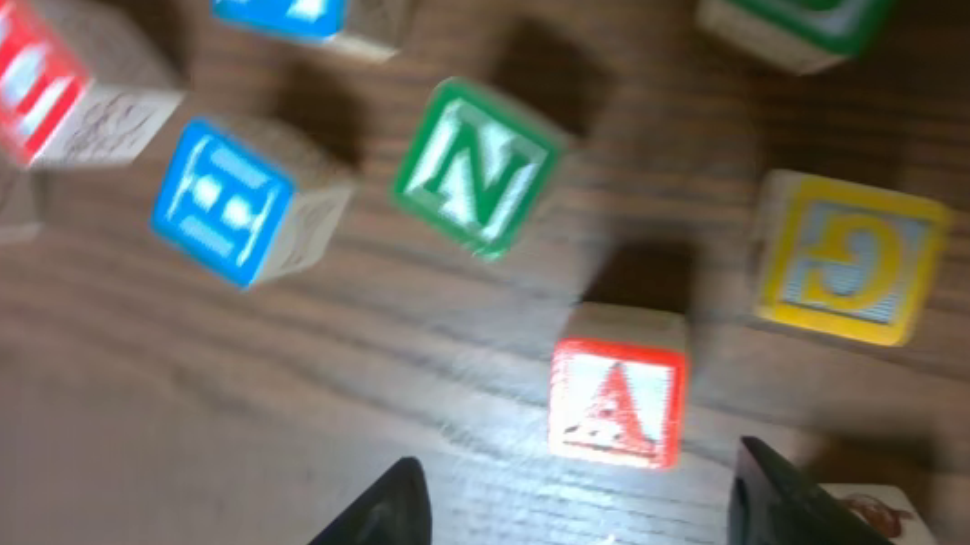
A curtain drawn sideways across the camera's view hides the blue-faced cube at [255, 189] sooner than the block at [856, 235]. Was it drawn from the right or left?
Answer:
Left.
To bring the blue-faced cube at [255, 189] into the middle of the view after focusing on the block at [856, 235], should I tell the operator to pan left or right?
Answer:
Left.
